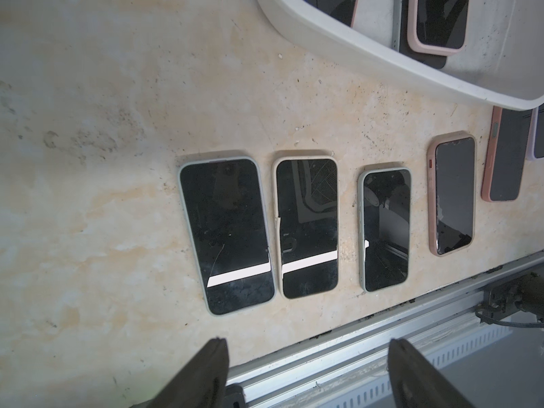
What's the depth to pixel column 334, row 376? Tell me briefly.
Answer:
Estimated at 288 mm.
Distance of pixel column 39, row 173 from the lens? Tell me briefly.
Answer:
About 205 mm.
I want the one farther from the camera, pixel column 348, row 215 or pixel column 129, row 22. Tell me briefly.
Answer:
Pixel column 348, row 215 is deeper.
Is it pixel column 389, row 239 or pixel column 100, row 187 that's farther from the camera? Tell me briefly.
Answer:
Pixel column 389, row 239, by depth.
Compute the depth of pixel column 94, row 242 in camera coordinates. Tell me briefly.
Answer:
That's 218 mm.
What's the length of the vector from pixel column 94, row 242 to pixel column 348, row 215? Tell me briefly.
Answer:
About 252 mm, straight-line.
